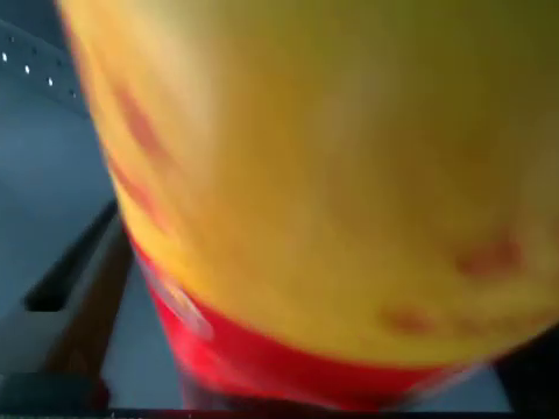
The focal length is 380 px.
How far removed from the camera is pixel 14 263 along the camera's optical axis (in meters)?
0.238

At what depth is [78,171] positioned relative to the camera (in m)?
0.293

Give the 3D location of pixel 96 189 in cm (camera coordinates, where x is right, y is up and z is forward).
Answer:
(-14.0, 1.6, 28.4)

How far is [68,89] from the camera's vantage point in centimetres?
31.1

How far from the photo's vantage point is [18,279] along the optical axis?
0.759 feet

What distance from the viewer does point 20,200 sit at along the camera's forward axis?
269 mm

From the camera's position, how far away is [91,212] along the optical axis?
270 millimetres

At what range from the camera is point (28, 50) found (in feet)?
1.001

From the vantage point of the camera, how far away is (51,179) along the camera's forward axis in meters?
0.285

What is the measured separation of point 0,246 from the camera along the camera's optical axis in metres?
0.245
